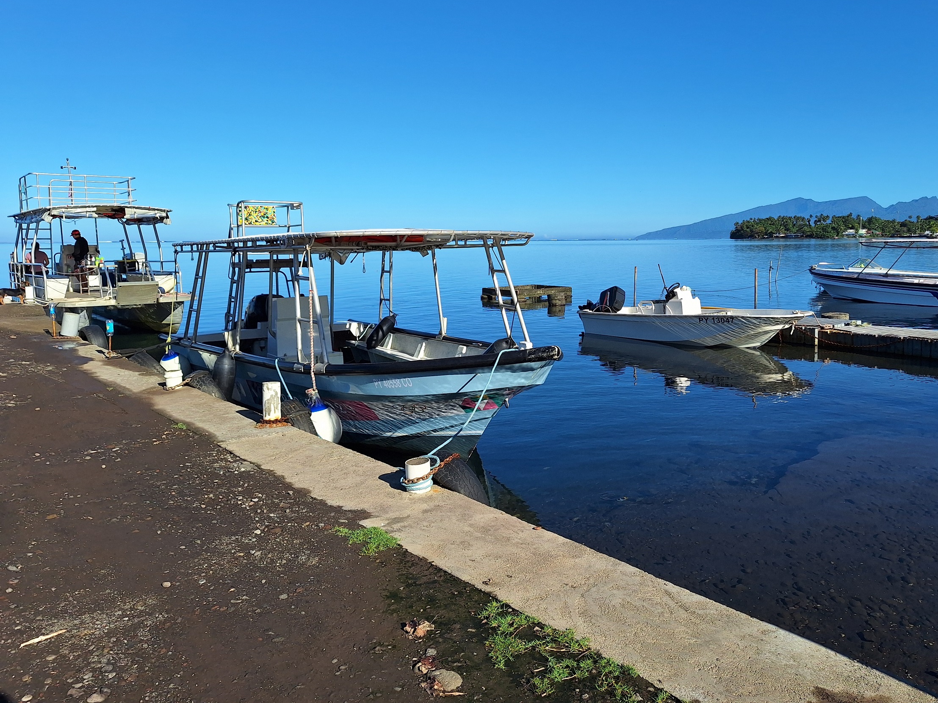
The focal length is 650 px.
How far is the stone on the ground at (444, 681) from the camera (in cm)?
376.0
